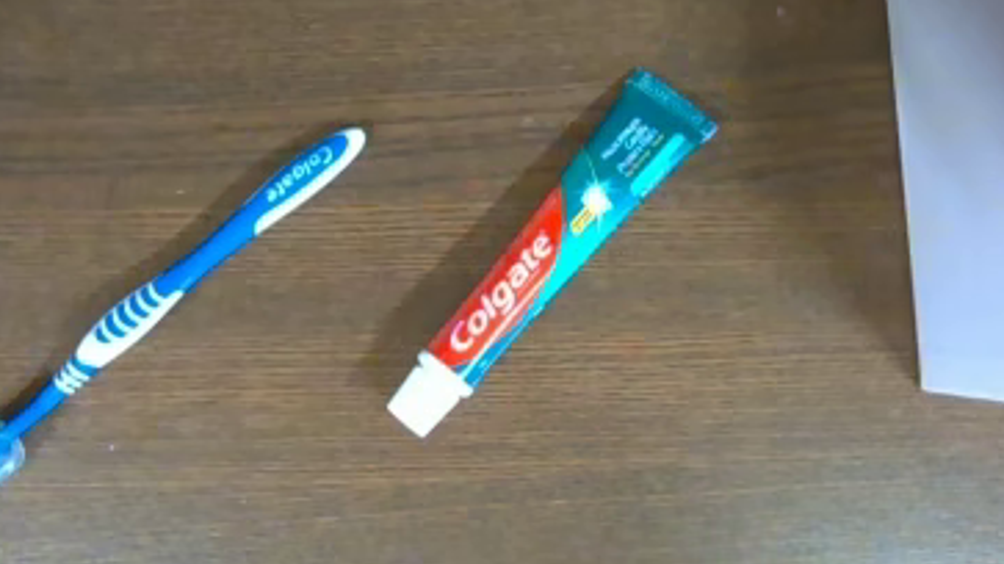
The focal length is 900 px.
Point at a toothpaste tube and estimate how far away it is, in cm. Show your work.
Position in the image: (656, 128)
Opposite edges: (391, 408), (678, 97)
Size in the image = sqrt((678 - 391)**2 + (408 - 97)**2) = 423 px
Real size ~ 14.3 cm
Depth = focal length * real size / size in the image = 900 * 14.3 / 423 = 30.4 cm
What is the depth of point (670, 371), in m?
0.313
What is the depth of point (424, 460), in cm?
30.7
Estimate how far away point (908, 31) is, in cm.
30.7
